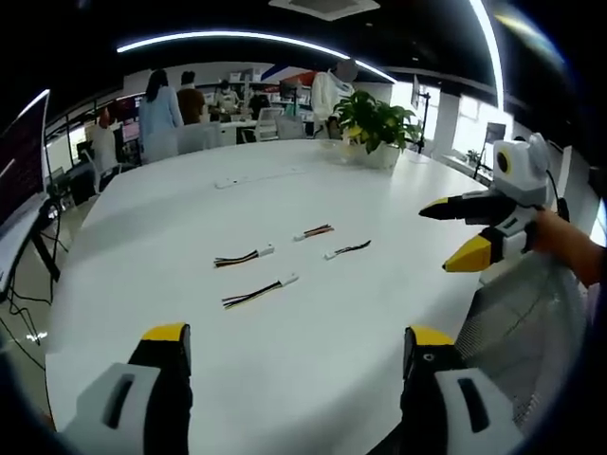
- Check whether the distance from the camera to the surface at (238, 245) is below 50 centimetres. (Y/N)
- Y
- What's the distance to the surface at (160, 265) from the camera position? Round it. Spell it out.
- twenty-five centimetres
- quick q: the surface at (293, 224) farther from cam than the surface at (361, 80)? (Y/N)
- N
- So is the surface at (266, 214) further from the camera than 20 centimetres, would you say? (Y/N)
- Y
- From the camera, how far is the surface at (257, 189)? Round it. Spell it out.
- forty-nine centimetres
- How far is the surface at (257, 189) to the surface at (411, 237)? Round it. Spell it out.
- thirty-eight centimetres
